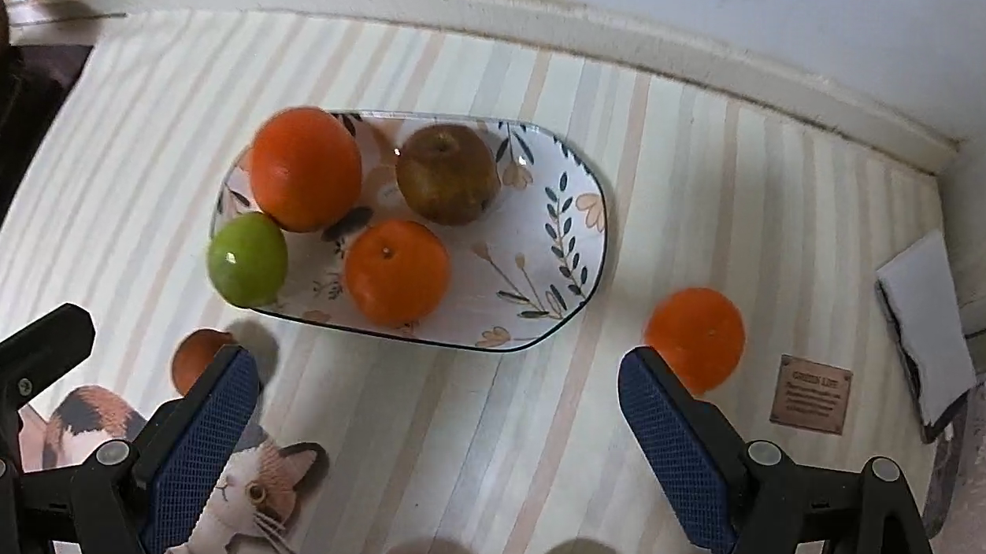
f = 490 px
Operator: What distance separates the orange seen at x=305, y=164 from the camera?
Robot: 0.294 metres
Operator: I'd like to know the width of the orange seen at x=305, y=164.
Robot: 0.074 metres
